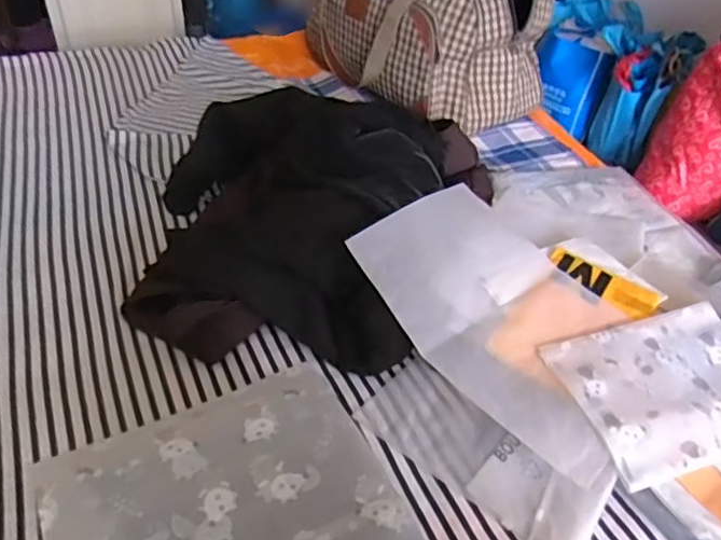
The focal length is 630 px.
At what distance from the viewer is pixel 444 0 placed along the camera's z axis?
1161 mm

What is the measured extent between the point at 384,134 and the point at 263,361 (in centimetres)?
35.4

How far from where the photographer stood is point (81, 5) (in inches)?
73.37

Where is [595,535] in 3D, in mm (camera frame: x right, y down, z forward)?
(249, 281, 666)

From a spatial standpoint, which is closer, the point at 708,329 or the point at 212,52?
the point at 708,329

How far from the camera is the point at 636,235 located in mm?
1016

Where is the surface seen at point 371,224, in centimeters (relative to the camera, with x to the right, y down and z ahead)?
(1.4, -5.9, 82.2)

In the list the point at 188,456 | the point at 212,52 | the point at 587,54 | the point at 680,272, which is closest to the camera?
the point at 188,456

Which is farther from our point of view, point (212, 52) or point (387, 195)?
point (212, 52)

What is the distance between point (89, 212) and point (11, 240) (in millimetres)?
124

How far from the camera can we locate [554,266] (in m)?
0.912

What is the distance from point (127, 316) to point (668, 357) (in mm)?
728

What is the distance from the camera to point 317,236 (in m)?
0.818

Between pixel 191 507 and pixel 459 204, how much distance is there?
1.859 ft

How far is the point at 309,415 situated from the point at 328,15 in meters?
0.986

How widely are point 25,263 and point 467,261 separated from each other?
0.669 metres

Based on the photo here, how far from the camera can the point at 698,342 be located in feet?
2.724

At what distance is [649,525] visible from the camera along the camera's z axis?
673 millimetres

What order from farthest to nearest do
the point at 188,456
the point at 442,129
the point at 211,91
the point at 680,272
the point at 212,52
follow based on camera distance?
the point at 212,52 → the point at 211,91 → the point at 442,129 → the point at 680,272 → the point at 188,456

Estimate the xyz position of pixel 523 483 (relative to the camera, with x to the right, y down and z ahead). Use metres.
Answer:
(0.180, 0.236, 0.697)

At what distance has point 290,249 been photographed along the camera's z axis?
2.695ft

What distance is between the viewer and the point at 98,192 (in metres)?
1.100

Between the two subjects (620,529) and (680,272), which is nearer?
(620,529)
